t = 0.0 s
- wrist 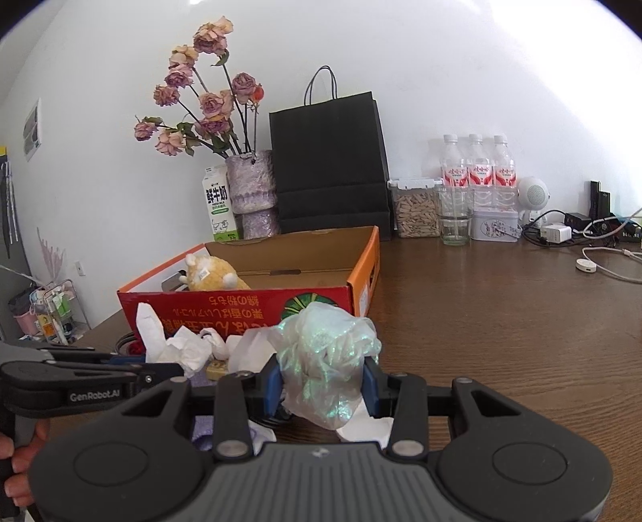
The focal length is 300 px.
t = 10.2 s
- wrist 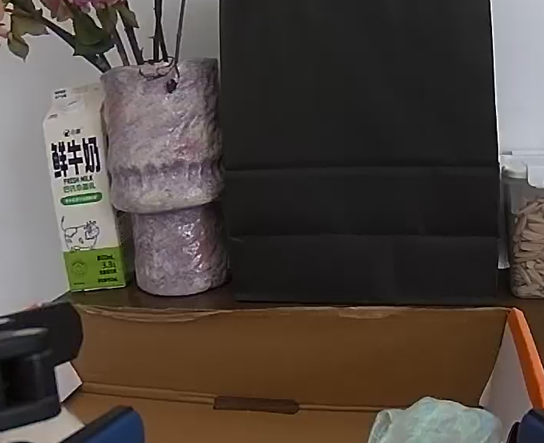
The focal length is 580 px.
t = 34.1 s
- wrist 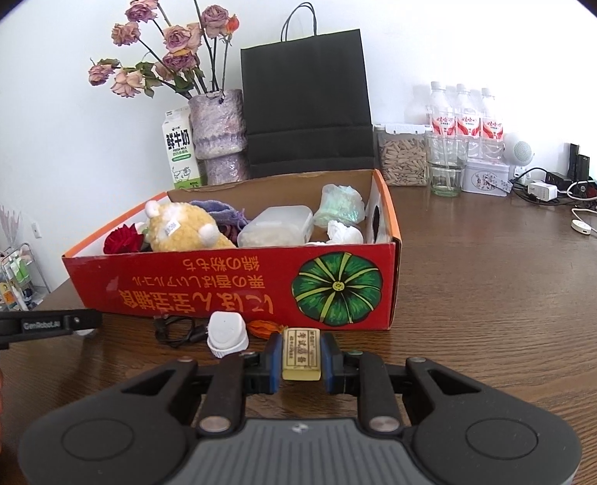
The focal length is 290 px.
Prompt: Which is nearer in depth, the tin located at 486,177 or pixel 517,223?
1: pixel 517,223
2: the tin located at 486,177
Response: 1

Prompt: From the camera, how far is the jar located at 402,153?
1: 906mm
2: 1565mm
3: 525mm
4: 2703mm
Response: 3

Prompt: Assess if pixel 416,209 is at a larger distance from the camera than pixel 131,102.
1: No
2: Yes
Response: 1

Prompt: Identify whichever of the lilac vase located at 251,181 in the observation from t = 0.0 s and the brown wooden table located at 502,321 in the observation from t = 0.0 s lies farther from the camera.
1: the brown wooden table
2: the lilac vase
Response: 2

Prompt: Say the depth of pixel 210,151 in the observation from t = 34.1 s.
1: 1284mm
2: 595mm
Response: 2

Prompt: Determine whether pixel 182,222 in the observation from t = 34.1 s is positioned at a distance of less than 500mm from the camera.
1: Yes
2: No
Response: 1

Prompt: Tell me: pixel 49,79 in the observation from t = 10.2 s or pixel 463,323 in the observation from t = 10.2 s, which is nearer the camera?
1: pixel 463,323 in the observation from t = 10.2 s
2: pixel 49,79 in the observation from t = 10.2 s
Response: 1

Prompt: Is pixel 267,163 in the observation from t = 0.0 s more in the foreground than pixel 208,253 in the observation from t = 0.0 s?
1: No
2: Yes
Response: 1

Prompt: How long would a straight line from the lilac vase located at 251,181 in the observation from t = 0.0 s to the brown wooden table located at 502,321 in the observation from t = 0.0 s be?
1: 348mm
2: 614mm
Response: 2

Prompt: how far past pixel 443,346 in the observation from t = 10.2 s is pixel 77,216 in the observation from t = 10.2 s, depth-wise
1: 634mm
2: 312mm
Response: 2

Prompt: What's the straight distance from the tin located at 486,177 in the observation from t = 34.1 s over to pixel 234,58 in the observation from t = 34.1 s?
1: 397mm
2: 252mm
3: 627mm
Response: 3

